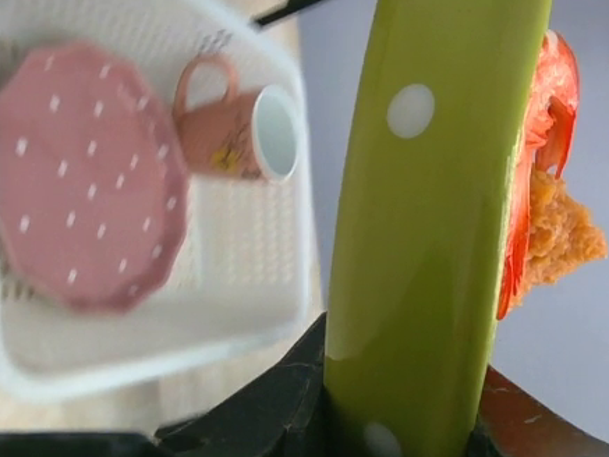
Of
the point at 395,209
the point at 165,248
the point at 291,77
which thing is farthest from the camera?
the point at 291,77

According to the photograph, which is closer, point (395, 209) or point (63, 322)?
point (395, 209)

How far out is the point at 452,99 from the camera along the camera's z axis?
7.8 cm

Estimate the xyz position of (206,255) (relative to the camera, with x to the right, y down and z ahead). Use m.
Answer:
(-0.094, 0.027, 0.610)

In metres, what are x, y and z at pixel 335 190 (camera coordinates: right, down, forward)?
(0.048, -0.057, 0.904)

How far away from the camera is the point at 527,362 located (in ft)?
2.65

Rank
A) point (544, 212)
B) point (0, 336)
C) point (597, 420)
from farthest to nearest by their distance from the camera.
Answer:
point (597, 420) > point (0, 336) > point (544, 212)

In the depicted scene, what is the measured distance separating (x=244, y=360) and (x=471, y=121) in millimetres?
627

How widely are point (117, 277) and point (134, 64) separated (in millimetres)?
173

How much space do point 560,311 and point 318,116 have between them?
444 millimetres

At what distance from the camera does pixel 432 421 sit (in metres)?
0.08

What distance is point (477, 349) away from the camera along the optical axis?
8.0 cm

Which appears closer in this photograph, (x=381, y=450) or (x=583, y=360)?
(x=381, y=450)

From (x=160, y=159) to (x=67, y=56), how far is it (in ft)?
0.38

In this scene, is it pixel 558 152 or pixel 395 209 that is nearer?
pixel 395 209

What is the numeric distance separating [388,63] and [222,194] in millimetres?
535

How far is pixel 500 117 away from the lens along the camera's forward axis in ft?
0.25

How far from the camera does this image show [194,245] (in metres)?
0.60

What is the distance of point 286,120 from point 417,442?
1.628ft

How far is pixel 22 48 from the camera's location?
43.8cm

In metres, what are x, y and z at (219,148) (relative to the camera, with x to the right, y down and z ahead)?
(-0.070, -0.067, 0.524)

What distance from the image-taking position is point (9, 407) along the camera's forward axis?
0.41 m

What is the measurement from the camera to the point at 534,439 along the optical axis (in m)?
0.07
